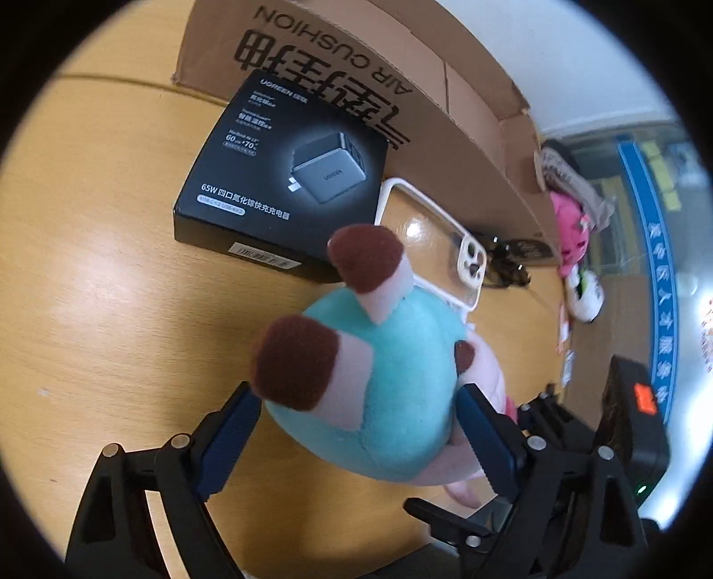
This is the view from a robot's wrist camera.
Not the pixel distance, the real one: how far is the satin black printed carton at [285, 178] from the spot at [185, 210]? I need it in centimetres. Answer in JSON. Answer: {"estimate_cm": 5.1}
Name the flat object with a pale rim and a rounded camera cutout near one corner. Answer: A clear phone case
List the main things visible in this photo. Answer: A turquoise plush toy, a black UGREEN charger box, a phone case, a cardboard box, a pink toy in the background, a wooden table and black gripper parts are in view.
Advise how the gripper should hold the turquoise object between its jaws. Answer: Squeeze it gently around its soft, rounded body and avoid pulling on the brown-tipped parts.
